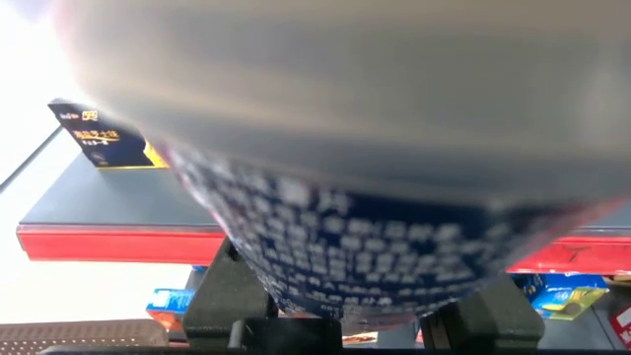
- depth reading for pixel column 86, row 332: 35 cm
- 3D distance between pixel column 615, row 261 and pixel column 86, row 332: 56 cm
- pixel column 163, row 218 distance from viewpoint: 38 cm
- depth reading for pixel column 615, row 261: 32 cm
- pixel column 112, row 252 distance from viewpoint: 38 cm
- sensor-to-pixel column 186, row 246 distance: 37 cm
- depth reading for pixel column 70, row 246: 38 cm
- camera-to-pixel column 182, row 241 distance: 37 cm
